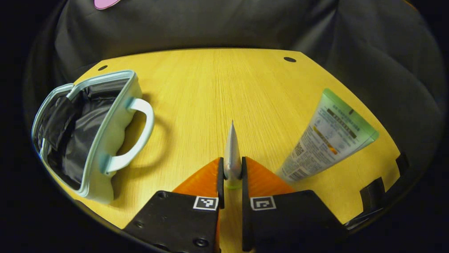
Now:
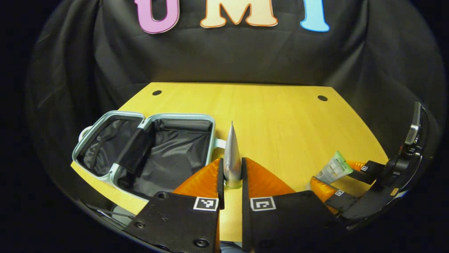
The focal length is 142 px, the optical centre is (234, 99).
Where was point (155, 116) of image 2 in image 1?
[83, 84]
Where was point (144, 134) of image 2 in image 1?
[68, 104]
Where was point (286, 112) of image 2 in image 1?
[242, 72]
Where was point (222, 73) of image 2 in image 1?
[170, 39]
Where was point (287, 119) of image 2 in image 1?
[243, 78]
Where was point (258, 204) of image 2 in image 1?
on the gripper
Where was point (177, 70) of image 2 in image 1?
[125, 43]
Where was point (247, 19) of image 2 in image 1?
out of view
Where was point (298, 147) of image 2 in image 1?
[259, 110]
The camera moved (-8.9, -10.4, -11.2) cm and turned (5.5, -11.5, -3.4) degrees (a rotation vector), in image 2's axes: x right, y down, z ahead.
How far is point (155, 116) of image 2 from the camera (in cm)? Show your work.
Same point in image 1: (83, 84)
Lens distortion: too large to triangulate
Depth by eye ≈ 40.4 cm
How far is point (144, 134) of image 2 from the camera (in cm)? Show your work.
Same point in image 1: (68, 104)
Lens distortion: too large to triangulate
Depth by eye ≈ 34.4 cm
